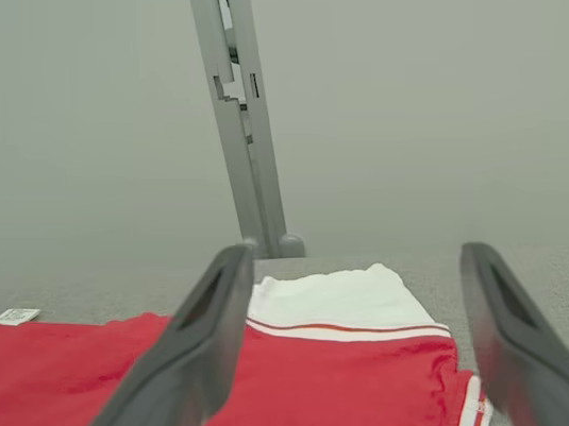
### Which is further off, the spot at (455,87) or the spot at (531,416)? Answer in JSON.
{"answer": "spot at (455,87)"}

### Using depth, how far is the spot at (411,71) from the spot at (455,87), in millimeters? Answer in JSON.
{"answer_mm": 67}

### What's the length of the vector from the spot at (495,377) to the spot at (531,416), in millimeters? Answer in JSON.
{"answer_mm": 15}

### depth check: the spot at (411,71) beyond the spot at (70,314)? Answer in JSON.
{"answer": true}

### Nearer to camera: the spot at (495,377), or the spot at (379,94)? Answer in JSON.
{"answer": "spot at (495,377)"}

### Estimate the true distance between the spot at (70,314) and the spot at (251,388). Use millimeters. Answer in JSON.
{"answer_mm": 211}

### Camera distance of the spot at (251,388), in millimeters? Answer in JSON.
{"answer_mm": 328}

